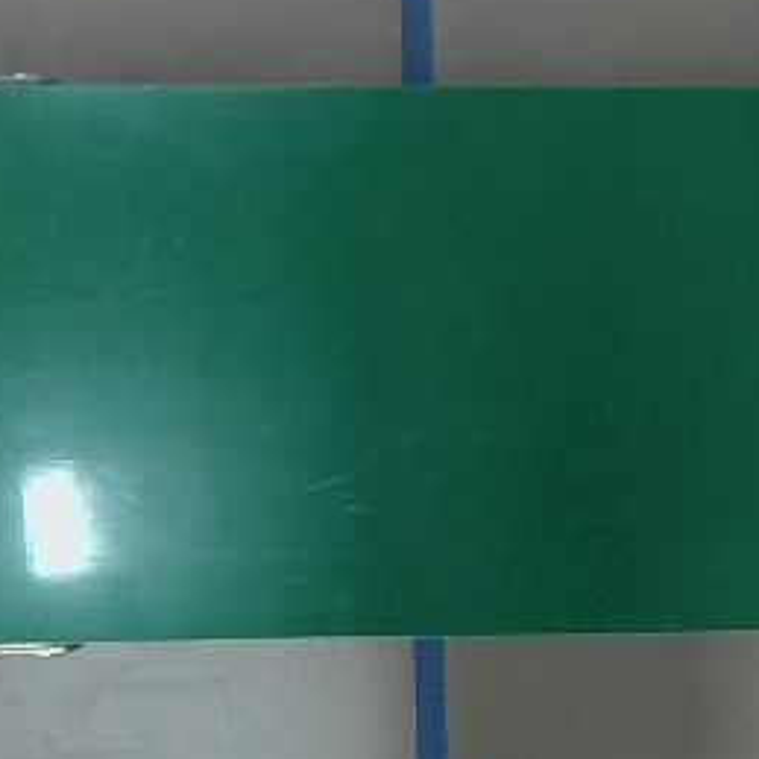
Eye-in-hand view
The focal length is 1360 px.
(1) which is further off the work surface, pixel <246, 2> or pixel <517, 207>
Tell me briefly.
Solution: It's pixel <517, 207>.
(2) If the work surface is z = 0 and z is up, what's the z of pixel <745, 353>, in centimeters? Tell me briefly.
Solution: Its height is 6.6 centimeters.
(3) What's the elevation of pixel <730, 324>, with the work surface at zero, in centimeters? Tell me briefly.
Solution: Its height is 6.6 centimeters.
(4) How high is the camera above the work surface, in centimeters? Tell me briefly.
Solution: It's 44.2 centimeters up.
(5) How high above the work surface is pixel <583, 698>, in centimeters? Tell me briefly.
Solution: Its height is 0.0 centimeters.
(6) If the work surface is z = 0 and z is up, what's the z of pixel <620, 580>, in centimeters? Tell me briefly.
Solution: It's 6.9 centimeters up.
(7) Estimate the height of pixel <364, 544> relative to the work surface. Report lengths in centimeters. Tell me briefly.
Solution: It's 6.8 centimeters up.
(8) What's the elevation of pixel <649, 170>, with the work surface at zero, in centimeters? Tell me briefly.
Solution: Its height is 6.6 centimeters.
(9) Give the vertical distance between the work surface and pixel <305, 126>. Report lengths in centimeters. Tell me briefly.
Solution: Its height is 6.6 centimeters.
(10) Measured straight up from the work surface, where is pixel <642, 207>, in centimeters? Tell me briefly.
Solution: It's 6.6 centimeters up.
